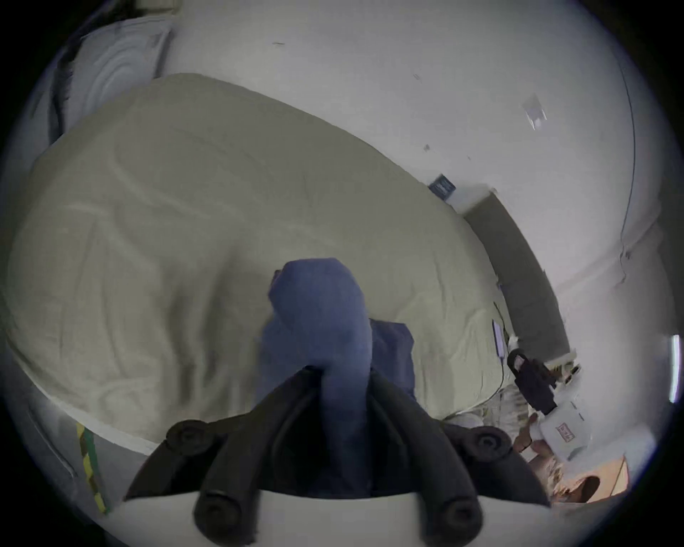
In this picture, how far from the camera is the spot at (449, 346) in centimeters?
44.7 centimeters
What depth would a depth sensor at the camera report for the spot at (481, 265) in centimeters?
89.7 centimeters
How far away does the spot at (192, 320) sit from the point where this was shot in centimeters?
19.1 centimeters
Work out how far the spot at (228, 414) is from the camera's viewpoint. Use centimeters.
16.5 centimeters
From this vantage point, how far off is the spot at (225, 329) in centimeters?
21.1 centimeters
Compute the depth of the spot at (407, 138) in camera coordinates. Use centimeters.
92.6 centimeters
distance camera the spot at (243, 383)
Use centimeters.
19.3 centimeters
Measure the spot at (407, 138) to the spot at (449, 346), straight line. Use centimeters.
106.2 centimeters
